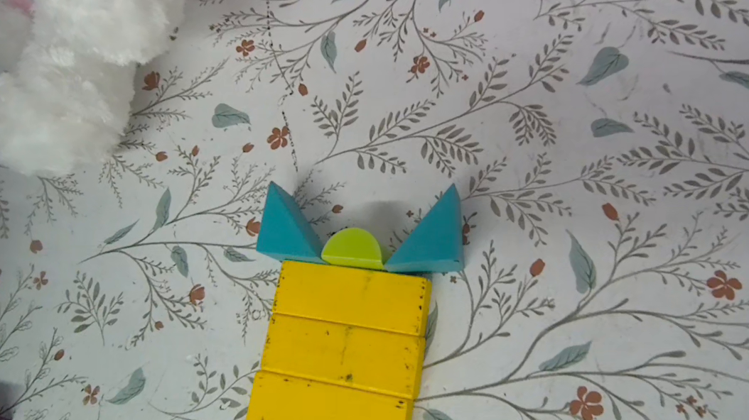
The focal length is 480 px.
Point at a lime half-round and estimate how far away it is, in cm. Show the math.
Position in the image: (352, 250)
Edges: (325, 244), (382, 251)
Size in pixels = √((382 - 325)² + (251 - 244)²) = 57 px
Actual size ≈ 3.3 cm
Distance from the camera = focal length × actual size / size in pixels = 480 × 3.3 / 57 = 27.8 cm
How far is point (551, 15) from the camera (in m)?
0.313
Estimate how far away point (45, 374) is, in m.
0.317
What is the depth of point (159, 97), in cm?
36.6
